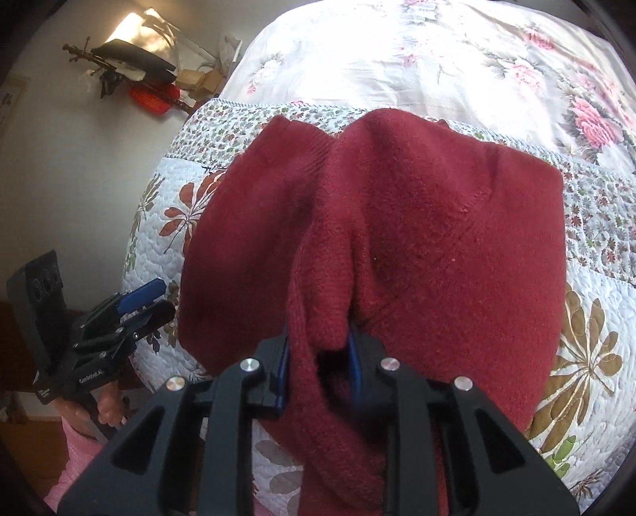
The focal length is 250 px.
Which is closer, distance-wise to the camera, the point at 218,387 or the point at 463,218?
the point at 218,387

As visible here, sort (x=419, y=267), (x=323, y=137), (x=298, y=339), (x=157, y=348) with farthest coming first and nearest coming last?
(x=157, y=348), (x=323, y=137), (x=419, y=267), (x=298, y=339)

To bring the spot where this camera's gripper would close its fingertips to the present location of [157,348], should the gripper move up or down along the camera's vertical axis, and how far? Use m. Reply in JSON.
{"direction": "down", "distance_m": 0.097}

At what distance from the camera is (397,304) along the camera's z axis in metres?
0.108

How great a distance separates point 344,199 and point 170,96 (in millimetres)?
2269

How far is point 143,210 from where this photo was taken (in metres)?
0.339

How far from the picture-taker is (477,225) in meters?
0.110

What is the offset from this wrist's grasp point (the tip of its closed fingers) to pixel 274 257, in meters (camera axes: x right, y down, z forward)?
(-0.038, -0.040, 0.067)

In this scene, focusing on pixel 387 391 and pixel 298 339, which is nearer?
pixel 387 391

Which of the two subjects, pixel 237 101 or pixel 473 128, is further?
pixel 237 101

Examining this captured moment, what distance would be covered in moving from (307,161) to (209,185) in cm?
14.4

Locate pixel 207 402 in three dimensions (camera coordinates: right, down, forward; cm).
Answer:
(-3.5, 4.5, 6.2)

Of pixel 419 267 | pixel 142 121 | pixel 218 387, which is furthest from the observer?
pixel 142 121

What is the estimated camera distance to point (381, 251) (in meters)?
0.118

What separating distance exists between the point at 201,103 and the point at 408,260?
8.456 feet

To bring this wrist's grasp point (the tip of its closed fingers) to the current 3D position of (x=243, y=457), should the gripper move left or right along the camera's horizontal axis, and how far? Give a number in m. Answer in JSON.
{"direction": "left", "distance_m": 0.020}

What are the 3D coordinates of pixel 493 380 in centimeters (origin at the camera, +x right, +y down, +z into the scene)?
(8.3, 5.7, 8.3)

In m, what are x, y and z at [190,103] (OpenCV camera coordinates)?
(-1.213, -1.481, 1.698)

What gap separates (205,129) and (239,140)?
11.3cm

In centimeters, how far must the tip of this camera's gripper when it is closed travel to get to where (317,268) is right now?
4.1

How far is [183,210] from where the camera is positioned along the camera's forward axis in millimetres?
279

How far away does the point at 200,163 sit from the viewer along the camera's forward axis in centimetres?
34.3

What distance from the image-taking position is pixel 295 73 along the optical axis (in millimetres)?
575

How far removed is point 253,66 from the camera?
0.696 metres

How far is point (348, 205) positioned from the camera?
123 millimetres

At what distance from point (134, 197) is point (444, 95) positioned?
234.1cm

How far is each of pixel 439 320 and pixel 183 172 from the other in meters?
0.403
